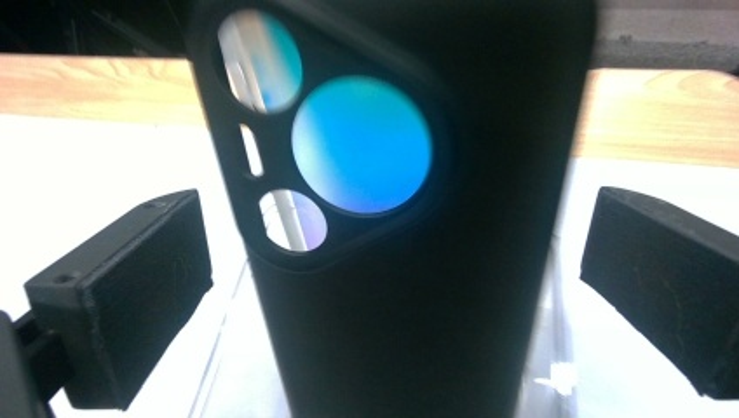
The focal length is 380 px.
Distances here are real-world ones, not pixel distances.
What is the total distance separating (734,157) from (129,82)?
0.474 m

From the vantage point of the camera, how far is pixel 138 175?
260mm

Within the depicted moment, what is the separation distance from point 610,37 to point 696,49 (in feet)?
0.927

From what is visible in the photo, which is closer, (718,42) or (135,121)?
(135,121)

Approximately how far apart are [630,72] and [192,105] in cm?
35.1

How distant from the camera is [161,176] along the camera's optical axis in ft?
0.841

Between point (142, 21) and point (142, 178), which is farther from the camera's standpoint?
point (142, 21)

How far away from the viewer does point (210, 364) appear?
0.603 ft

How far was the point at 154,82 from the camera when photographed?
347 millimetres

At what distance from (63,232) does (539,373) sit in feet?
0.942

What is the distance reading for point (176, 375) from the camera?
184 millimetres

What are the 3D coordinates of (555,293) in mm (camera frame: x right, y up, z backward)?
(86, -39, -175)

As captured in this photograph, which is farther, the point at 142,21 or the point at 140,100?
the point at 142,21

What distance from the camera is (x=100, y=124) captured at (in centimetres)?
29.5

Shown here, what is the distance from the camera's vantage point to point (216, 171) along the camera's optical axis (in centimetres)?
25.1

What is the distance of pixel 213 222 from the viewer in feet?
0.752

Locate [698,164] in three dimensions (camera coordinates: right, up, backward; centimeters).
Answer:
(20.4, 2.7, -23.3)

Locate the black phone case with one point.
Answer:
[393, 216]
